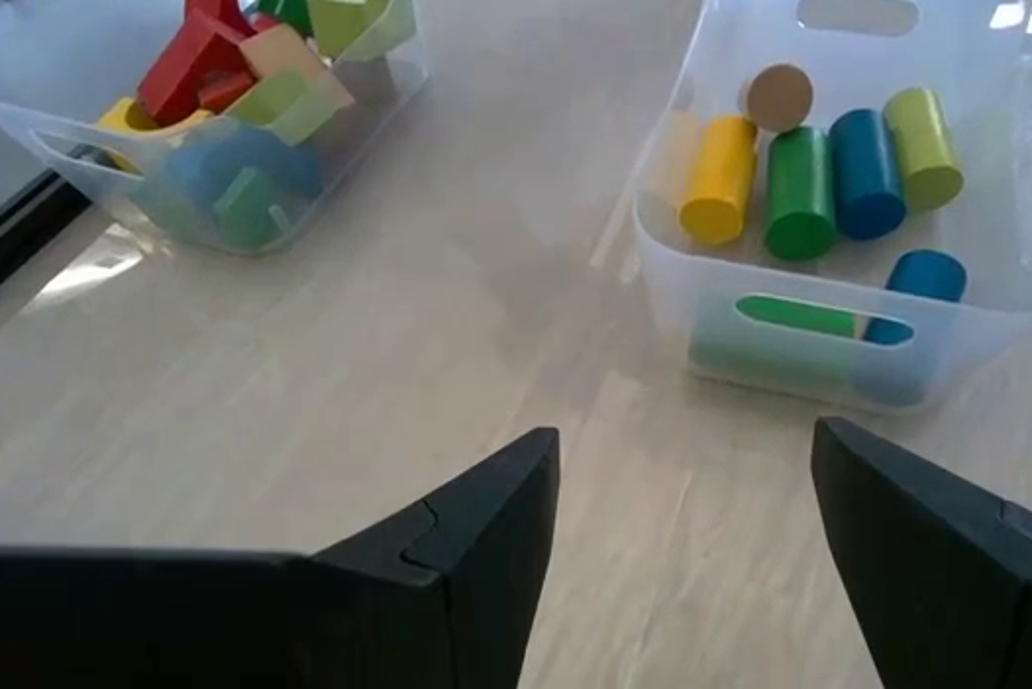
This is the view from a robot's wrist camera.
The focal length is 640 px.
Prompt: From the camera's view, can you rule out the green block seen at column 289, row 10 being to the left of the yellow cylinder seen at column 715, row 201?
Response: no

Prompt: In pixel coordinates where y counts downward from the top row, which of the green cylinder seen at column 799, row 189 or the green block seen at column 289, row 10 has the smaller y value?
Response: the green block

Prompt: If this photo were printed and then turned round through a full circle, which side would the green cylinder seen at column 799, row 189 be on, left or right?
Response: right

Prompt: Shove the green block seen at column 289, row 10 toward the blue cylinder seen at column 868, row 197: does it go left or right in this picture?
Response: right

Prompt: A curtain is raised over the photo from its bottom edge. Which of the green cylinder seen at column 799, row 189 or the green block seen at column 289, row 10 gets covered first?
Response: the green cylinder

